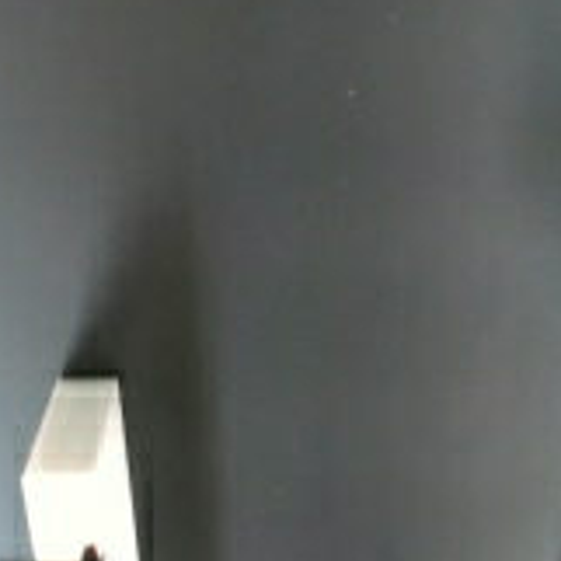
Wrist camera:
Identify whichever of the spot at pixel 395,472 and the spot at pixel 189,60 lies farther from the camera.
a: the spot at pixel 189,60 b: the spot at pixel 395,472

b

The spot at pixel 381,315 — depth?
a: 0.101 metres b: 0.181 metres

b

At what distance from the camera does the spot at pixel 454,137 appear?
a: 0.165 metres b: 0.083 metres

a

